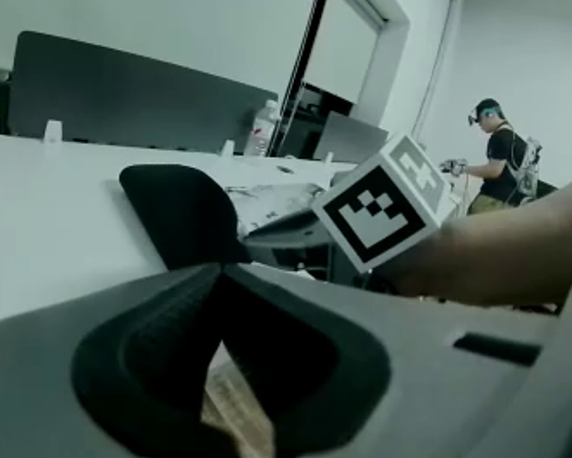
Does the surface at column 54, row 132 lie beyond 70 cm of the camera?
No.
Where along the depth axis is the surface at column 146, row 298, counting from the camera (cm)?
Roughly 7.9 cm.
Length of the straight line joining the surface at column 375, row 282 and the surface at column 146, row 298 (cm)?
Roughly 19.9 cm.
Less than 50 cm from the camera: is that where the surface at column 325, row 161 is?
No.
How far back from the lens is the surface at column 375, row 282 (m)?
Roughly 0.237 m.
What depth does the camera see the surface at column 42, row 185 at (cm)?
Roughly 32.6 cm.
